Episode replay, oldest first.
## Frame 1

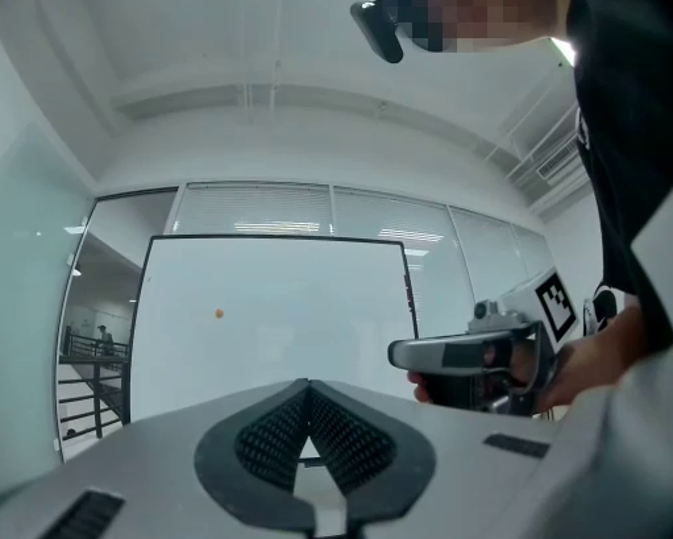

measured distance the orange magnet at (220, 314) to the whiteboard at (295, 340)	30.7 centimetres.
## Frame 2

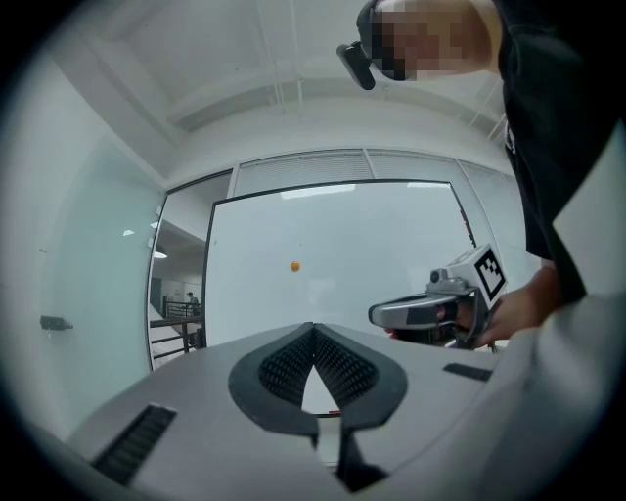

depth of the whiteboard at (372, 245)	51.0 centimetres.
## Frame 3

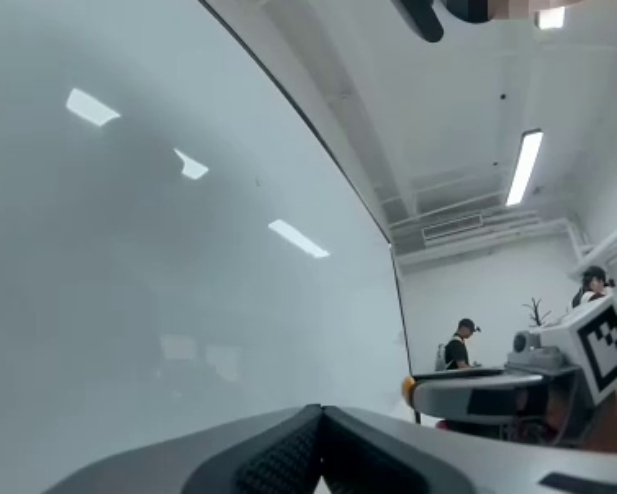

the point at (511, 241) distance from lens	333.0 centimetres.
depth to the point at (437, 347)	320.9 centimetres.
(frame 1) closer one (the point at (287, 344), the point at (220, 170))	The point at (287, 344).
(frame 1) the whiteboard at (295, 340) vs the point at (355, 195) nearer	The whiteboard at (295, 340).
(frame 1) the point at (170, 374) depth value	53.2 centimetres.
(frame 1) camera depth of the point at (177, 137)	130.3 centimetres.
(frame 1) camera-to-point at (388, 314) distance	82.0 centimetres.
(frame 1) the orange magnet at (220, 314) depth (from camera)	66.2 centimetres.
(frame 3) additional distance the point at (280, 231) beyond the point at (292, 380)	6.4 centimetres.
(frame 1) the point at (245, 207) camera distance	123.4 centimetres.
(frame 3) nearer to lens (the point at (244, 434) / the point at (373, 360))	The point at (244, 434).
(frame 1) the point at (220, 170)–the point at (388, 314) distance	151.5 centimetres.
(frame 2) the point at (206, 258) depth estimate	55.3 centimetres.
